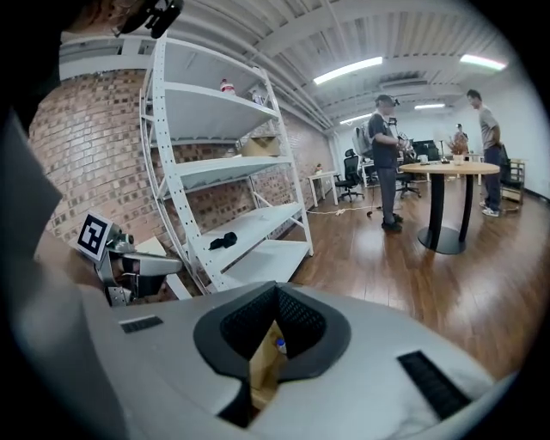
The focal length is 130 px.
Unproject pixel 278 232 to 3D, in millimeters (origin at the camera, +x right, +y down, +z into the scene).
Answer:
(66, 234, 1910)

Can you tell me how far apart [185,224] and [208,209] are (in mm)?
743

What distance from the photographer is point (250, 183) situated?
147.4 cm

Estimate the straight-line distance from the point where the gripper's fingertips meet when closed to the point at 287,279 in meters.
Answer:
0.909

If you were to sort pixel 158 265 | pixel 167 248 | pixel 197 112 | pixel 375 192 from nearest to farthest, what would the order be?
pixel 158 265, pixel 197 112, pixel 167 248, pixel 375 192

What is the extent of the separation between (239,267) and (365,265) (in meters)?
1.156

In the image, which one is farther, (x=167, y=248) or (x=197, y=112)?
(x=167, y=248)

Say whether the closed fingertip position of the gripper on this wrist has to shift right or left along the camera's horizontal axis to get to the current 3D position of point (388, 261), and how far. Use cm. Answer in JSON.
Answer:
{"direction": "right", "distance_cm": 100.4}

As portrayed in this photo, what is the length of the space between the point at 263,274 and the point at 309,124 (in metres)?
4.297

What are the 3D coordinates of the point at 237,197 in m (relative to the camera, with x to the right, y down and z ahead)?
(-0.400, -0.213, 1.365)

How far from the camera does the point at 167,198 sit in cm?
77.9

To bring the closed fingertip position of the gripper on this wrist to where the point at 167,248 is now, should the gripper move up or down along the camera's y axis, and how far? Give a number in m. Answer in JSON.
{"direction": "down", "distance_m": 0.192}

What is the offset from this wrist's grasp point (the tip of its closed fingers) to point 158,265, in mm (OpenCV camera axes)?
(-173, 22, 48)

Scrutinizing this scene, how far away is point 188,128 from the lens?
73.5 cm

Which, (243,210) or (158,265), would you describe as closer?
(158,265)

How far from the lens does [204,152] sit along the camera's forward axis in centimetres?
106.3

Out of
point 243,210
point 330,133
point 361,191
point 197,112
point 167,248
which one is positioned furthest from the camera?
point 330,133

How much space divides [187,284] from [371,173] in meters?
5.370

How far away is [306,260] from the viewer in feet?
4.249

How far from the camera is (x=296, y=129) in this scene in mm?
2743

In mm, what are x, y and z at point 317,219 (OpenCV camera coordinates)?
(783, 51, 2277)

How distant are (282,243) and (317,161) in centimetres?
320.1

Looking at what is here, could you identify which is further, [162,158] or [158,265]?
[162,158]

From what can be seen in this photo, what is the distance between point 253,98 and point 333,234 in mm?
1750

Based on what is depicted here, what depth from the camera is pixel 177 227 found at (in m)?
0.877

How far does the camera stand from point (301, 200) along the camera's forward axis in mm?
1178

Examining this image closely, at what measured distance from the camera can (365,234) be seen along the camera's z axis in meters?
1.386
